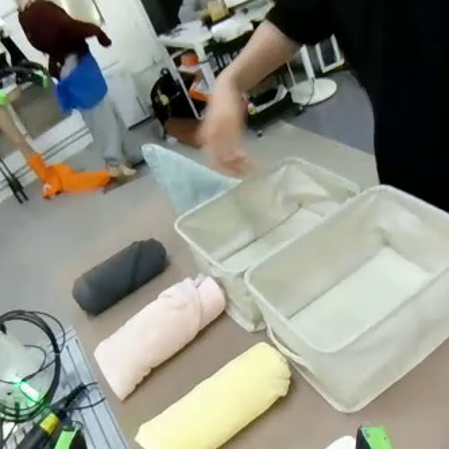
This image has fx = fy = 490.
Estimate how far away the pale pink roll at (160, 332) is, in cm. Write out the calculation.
Real size ≈ 8.9 cm
Edges: (141, 310), (177, 351)
Size in pixels = sqrt((177 - 141)^2 + (351 - 310)^2) = 55 px
Distance = focal length * real size / size in pixels = 490 * 8.9 / 55 = 79.3 cm
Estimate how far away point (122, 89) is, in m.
4.201
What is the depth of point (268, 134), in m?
3.250
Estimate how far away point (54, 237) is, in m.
3.322
